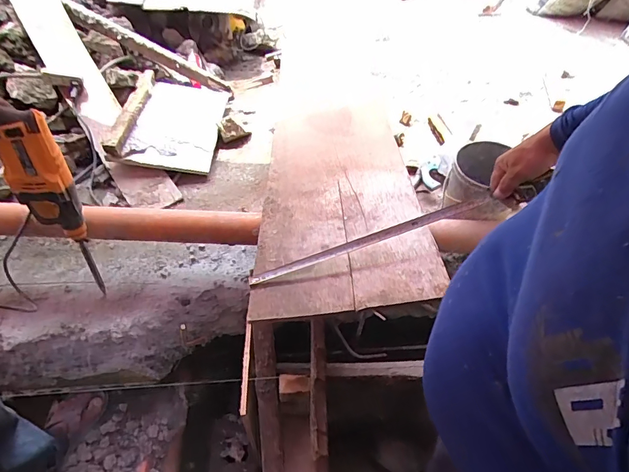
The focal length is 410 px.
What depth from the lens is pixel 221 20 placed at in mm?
1576

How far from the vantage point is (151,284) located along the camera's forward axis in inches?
40.75

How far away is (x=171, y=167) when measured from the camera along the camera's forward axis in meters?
1.246

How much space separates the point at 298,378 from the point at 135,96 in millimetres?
987

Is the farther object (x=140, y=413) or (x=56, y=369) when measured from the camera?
(x=140, y=413)

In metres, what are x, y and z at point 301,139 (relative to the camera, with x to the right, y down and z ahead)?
(-0.037, -0.267, 1.139)

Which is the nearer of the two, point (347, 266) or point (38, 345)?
point (347, 266)

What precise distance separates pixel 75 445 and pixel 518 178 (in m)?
1.207

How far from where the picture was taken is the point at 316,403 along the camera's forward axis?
0.849 meters

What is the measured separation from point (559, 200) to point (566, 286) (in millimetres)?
75

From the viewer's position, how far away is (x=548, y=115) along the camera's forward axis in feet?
4.843

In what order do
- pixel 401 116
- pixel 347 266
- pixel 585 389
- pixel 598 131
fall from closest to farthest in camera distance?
1. pixel 585 389
2. pixel 598 131
3. pixel 347 266
4. pixel 401 116

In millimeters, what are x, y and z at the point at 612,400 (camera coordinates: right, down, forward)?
(117, 64, 160)

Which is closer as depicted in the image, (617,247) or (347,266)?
(617,247)

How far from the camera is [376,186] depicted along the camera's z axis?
0.893m

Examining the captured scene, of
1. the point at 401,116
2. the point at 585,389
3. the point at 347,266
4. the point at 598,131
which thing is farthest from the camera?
the point at 401,116

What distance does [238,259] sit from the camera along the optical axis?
1089mm

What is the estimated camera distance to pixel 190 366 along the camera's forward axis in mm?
1339

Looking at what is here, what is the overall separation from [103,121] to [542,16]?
2055 mm

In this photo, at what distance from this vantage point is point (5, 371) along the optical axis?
981 millimetres

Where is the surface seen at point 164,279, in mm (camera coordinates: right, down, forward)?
(-383, 112, 1046)

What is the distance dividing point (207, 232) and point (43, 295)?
0.450 metres

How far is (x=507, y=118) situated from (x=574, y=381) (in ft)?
4.889
